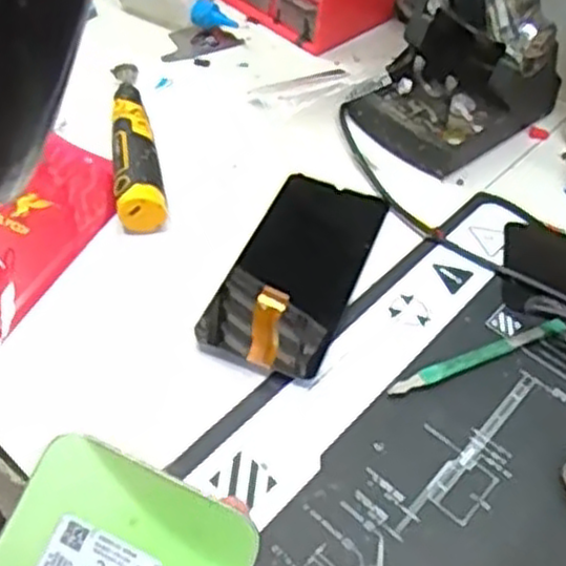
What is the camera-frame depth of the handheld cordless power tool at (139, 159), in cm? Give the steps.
Opposite edges: (116, 66), (147, 234)
True size across the line of sight ≈ 11.7 cm
Size in the image = √((147 − 116)² + (234 − 66)²) = 171 px
Focal length ≈ 790 px
Distance = focal length × true size ÷ size in the image = 790 × 11.7 ÷ 171 = 54.1 cm
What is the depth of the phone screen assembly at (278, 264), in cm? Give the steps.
Opposite edges: (328, 183), (249, 367)
True size across the line of sight ≈ 11.8 cm
Size in the image = √((328 − 249)² + (367 − 183)²) = 200 px
Distance = focal length × true size ÷ size in the image = 790 × 11.8 ÷ 200 = 46.6 cm
